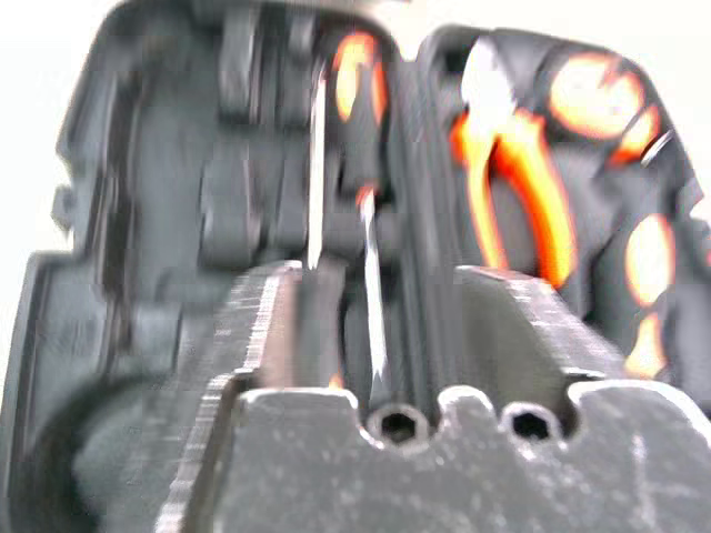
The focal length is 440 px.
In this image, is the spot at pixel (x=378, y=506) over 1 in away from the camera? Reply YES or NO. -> YES
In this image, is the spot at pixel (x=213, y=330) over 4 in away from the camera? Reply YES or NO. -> NO
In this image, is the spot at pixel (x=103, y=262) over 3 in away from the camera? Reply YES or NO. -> YES
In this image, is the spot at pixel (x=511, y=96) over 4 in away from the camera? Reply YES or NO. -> YES
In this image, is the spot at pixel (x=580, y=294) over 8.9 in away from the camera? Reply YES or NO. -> NO
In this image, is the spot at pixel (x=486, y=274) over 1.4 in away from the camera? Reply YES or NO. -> YES
